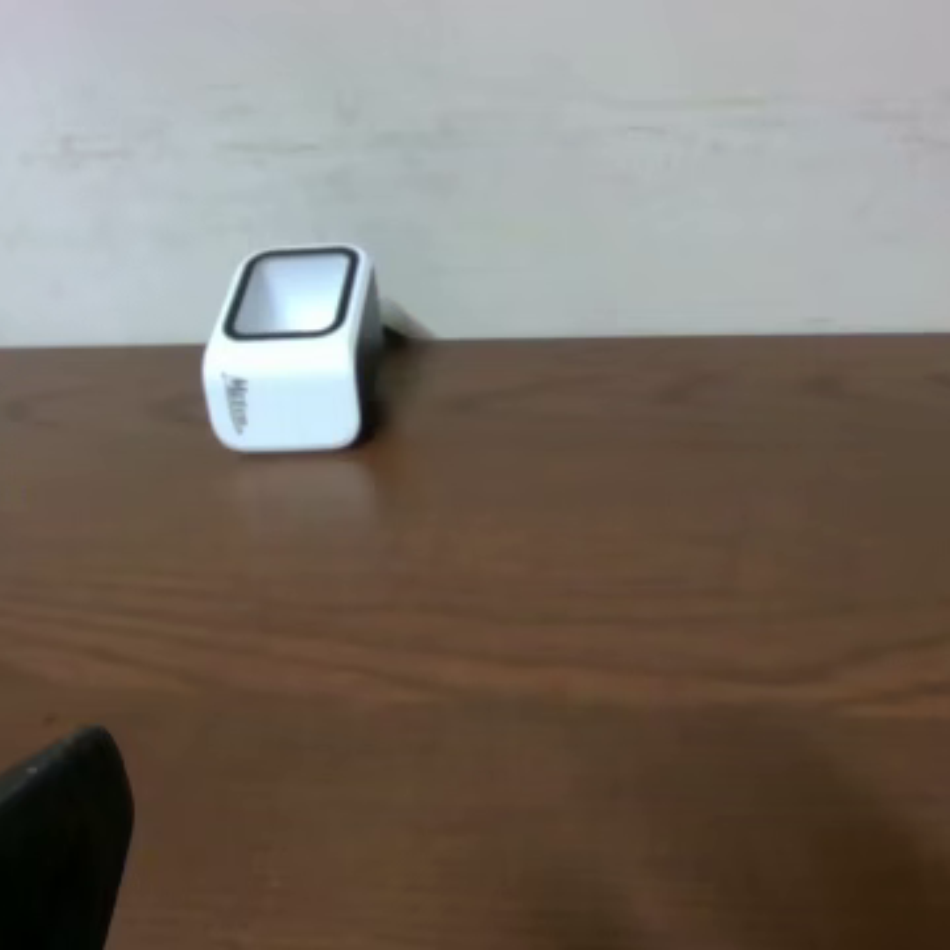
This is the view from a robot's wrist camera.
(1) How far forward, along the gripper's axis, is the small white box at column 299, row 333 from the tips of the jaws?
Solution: Around 15.2 in to go.
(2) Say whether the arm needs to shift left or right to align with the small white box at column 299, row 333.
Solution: Easy: left.
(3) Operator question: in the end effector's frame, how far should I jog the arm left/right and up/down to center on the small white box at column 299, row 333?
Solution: It's 5.2 in left and 2.2 in down in the gripper's frame.
